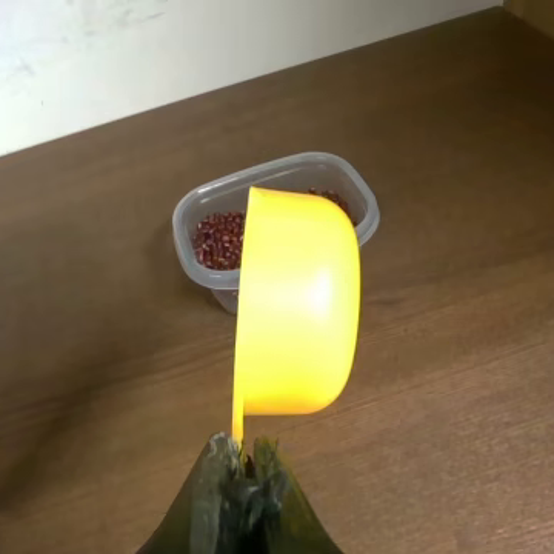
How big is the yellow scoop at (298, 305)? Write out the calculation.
Real size ≈ 4.5 cm
Edge pixels: (290, 413), (307, 196)
Size in pixels = √((307 - 290)² + (413 - 196)²) = 218 px
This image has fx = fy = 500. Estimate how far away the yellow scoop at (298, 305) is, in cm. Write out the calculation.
Distance = focal length · real size / size in pixels = 500 · 4.5 / 218 = 10.3 cm
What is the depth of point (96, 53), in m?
0.611
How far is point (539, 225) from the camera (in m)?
0.449
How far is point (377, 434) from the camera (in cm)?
35.2
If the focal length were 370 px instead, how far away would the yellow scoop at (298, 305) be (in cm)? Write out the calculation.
Distance = focal length · real size / size in pixels = 370 · 4.5 / 218 = 7.6 cm
